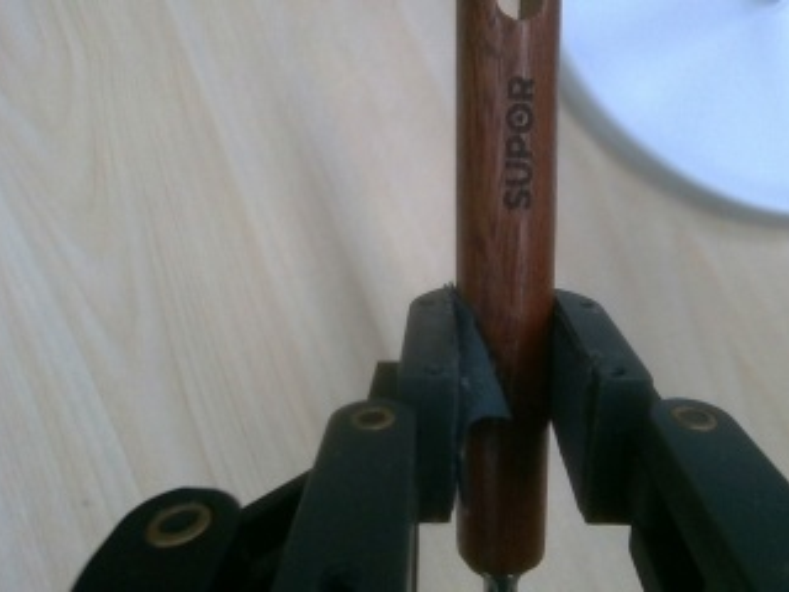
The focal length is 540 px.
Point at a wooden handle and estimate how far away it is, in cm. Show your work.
Position in the image: (506, 45)
Endpoints: (458, 286), (550, 287)
Apparent span = sqrt((550 - 458)^2 + (287 - 286)^2) = 92 px
True span ≈ 1.6 cm
Depth = focal length * true span / apparent span = 540 * 1.6 / 92 = 9.4 cm
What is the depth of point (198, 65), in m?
0.192
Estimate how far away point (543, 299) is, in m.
0.093
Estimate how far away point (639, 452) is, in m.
0.073
